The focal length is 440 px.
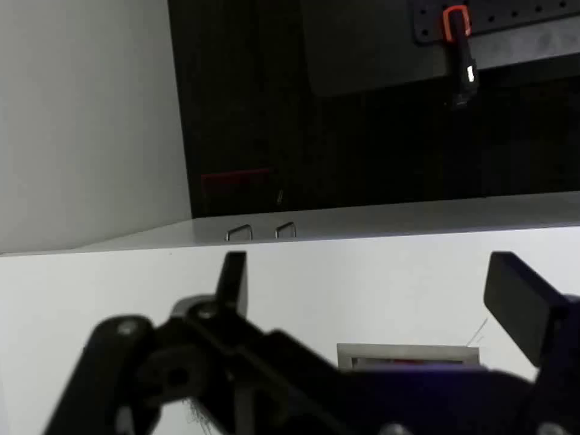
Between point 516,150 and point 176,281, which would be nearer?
point 176,281

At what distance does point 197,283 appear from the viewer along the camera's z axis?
0.587 metres

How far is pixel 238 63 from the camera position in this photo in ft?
4.436

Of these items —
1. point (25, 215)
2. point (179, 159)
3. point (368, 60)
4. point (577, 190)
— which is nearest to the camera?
point (368, 60)

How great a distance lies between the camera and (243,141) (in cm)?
136.8

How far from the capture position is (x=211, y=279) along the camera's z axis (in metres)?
0.581

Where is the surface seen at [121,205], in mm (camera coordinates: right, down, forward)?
(-401, -28, 1048)

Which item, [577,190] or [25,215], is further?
[577,190]

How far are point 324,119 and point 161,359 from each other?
48.96 inches

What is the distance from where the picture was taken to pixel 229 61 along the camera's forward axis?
4.454 feet

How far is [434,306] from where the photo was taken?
516 millimetres

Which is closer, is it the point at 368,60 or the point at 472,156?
the point at 368,60

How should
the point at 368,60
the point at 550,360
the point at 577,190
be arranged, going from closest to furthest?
the point at 550,360, the point at 368,60, the point at 577,190

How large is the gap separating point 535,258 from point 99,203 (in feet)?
2.764

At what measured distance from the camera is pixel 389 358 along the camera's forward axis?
1.754ft

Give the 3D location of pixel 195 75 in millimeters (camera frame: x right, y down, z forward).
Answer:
(-297, -446, 1386)

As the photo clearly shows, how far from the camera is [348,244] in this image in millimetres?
531

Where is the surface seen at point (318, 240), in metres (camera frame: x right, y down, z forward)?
(0.034, 0.028, 0.543)

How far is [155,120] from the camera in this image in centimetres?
125.3

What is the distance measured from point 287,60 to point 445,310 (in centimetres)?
100.4

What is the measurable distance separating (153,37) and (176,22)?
0.124 metres

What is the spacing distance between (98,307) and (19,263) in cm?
14.6

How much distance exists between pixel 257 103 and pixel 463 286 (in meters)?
0.989
